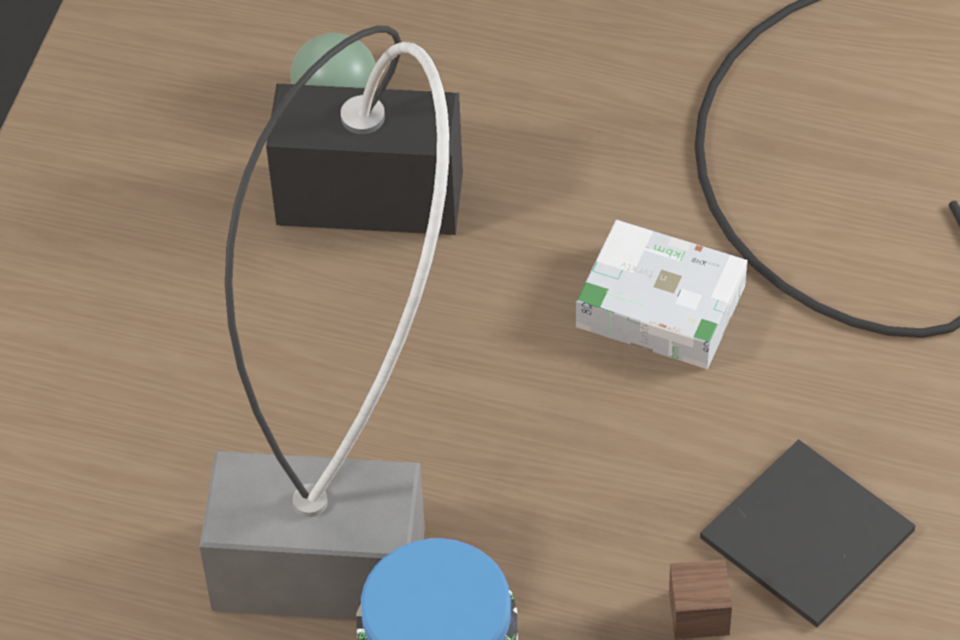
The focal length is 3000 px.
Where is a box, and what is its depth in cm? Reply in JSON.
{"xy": [661, 294], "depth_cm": 184.0}
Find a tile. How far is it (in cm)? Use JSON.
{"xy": [807, 532], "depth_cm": 176.4}
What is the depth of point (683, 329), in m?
1.82
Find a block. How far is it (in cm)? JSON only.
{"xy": [700, 599], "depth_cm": 171.0}
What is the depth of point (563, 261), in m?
1.89
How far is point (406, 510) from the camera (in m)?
1.70
